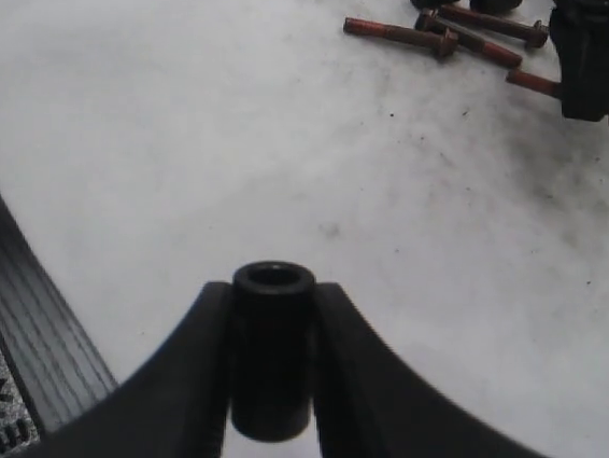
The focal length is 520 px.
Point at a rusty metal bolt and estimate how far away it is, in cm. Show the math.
Pixel: (443, 45)
Opposite edges: (345, 31), (457, 46)
Size in the image = sqrt((457 - 345)^2 + (46 - 31)^2) = 113 px
True size: about 7.5 cm
Distance = focal length * true size / size in the image = 520 * 7.5 / 113 = 34.5 cm
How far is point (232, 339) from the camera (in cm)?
10.7
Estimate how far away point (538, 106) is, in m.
0.35
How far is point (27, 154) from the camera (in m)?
0.28
